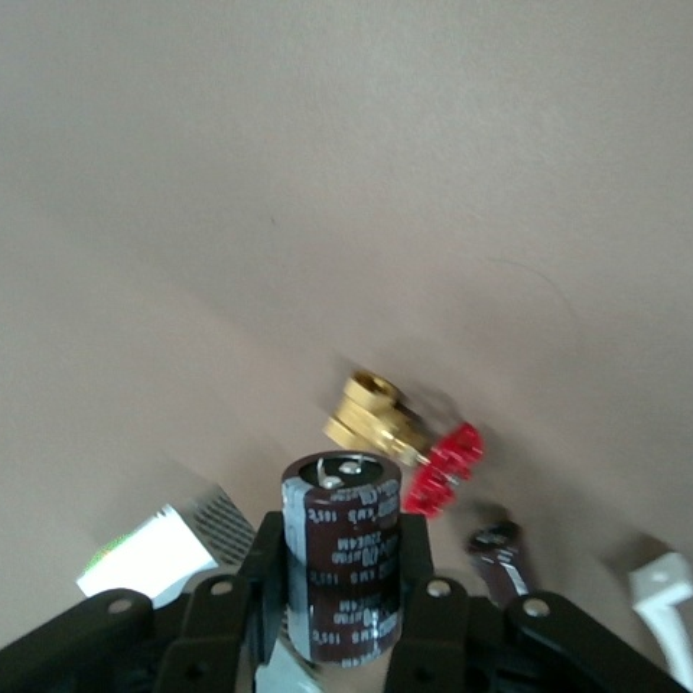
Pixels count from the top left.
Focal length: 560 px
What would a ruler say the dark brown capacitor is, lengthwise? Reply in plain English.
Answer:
The longest measurement of the dark brown capacitor is around 5.2cm.
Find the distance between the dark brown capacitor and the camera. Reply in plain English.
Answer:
The dark brown capacitor lies at roughly 13.1cm from the camera.
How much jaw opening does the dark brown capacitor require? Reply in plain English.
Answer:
Side to side, the width of the dark brown capacitor is about 2.7cm.
